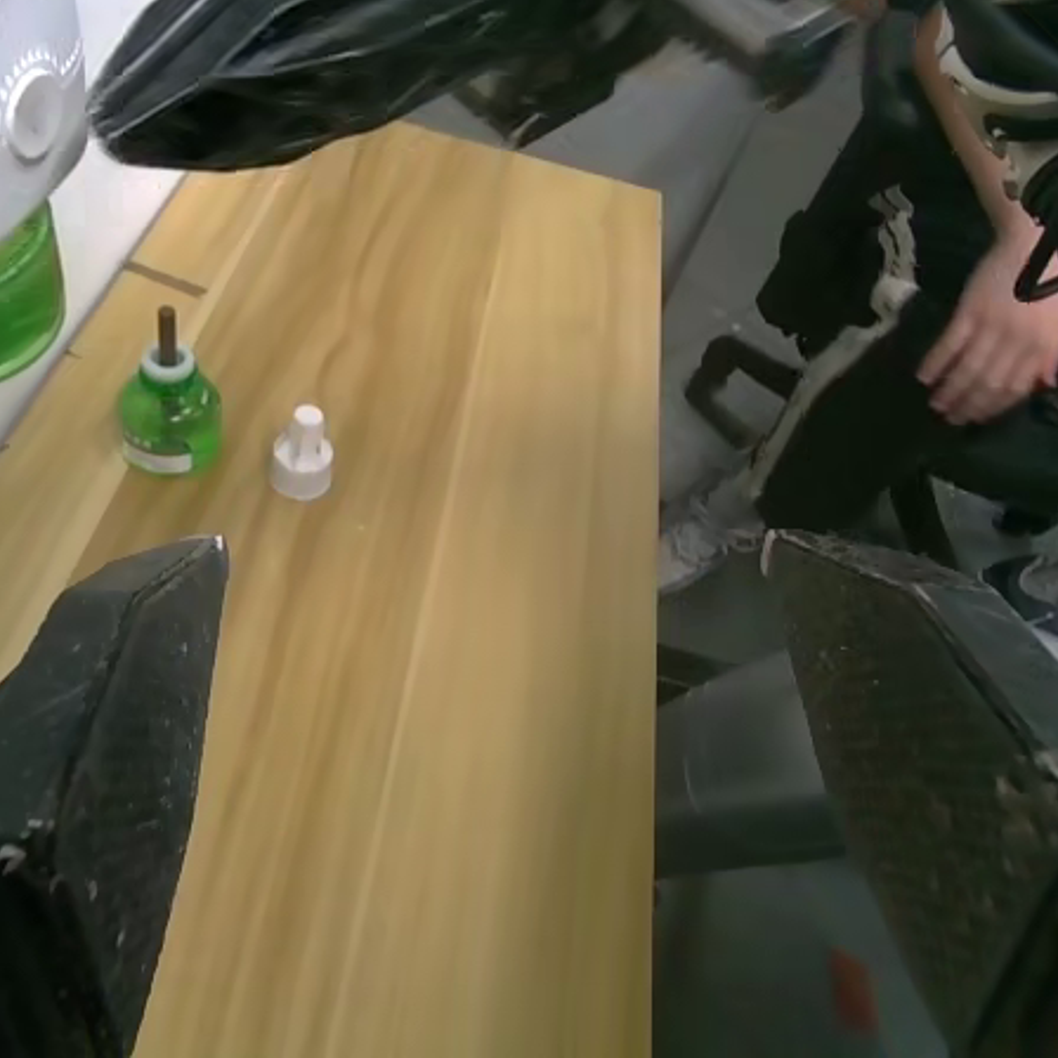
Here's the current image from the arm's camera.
1. Depth-wise, the seated person or the white cap: which comes first?
The white cap.
2. For a 5 centimetres opening, is the white cap narrow enough?
Yes.
3. The white cap and the seated person: distance?
68.3 centimetres.
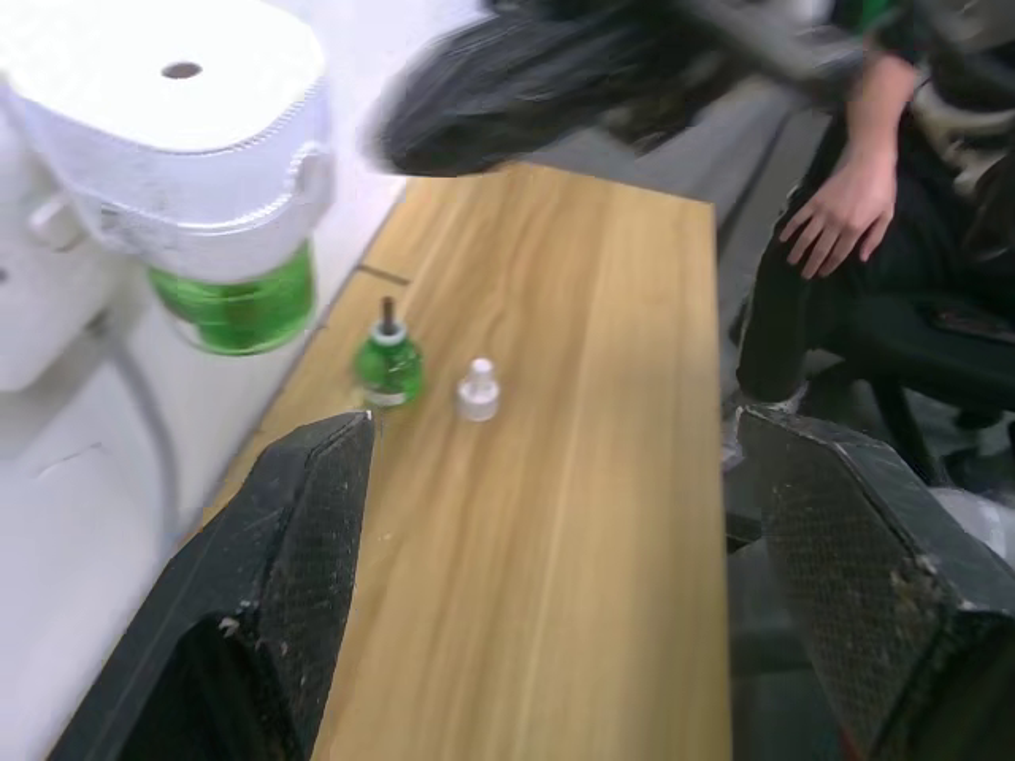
4. For a 5 centimetres opening, is the small white cap narrow enough?
Yes.
